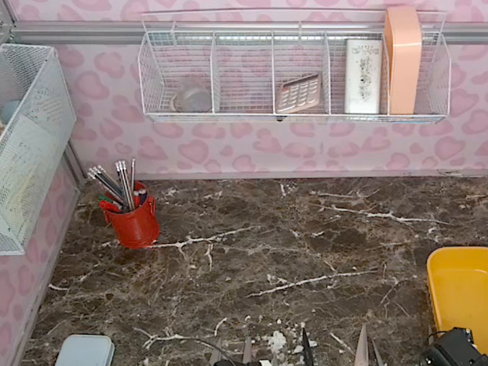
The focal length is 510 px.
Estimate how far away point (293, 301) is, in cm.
101.3
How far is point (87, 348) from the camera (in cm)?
93.9
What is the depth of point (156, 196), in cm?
120.9
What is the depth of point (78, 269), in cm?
107.3
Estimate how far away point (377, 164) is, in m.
1.26
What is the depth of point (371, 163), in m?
1.25
